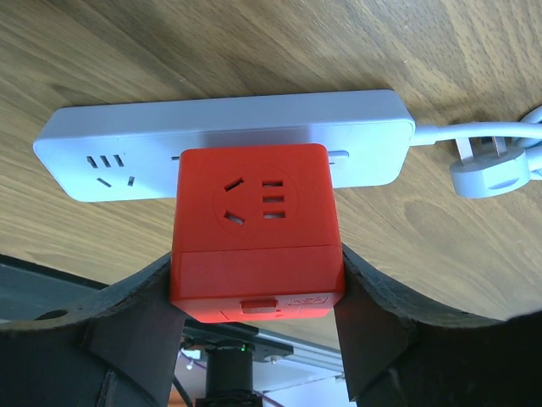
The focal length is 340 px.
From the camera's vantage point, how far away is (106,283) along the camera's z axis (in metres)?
0.31

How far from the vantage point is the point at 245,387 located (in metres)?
0.43

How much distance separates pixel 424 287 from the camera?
0.36 m

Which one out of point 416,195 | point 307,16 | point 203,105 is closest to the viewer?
point 307,16

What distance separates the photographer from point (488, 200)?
0.24m

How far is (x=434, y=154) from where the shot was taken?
201 millimetres

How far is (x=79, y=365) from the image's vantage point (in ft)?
0.20

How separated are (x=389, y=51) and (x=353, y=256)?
0.311 ft

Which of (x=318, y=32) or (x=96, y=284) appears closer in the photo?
(x=318, y=32)

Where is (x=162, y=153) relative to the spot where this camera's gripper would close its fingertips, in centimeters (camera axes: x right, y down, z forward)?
(-4.6, -4.3, 0.5)

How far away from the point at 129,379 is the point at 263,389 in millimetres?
746

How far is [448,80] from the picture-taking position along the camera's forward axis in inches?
6.38

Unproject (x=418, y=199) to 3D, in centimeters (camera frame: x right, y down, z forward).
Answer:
(10.3, -0.4, 23.5)

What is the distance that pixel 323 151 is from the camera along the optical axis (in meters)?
0.13

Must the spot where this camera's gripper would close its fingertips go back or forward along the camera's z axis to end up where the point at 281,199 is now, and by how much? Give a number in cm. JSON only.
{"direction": "back", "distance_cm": 2.5}

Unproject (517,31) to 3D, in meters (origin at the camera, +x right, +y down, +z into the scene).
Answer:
(0.107, -0.076, 0.145)

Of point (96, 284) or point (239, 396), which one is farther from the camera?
point (239, 396)

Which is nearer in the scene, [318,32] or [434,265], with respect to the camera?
[318,32]

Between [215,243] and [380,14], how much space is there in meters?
0.11

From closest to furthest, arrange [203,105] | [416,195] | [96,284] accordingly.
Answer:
[203,105], [416,195], [96,284]

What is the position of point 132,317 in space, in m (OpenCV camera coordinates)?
(-0.036, 0.028, 0.084)

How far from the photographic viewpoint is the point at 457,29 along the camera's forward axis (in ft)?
0.47

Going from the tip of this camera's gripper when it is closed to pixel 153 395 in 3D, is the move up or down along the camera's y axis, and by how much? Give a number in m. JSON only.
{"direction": "down", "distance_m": 0.037}

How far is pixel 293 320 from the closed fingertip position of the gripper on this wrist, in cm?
29.9

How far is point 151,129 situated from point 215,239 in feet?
0.21

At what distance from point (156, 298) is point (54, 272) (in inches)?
10.12

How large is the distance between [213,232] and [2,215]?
0.20 m
